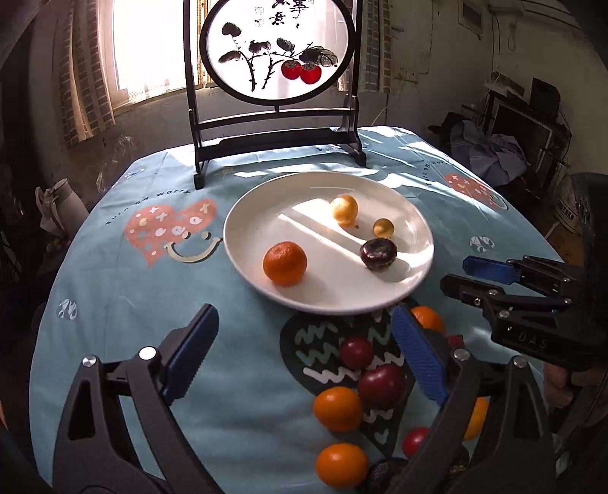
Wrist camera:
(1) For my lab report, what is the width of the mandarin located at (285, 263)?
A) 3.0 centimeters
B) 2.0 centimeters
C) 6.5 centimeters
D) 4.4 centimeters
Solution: D)
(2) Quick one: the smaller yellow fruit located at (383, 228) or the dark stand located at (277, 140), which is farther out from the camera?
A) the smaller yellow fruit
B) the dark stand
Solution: B)
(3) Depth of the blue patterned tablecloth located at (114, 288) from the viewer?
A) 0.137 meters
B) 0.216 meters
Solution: B)
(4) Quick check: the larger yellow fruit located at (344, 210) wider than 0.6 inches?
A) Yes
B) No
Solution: A)
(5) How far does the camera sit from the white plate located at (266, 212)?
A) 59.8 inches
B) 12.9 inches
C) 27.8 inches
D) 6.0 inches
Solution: B)
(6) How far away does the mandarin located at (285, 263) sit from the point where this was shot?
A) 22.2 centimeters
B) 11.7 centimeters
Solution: A)
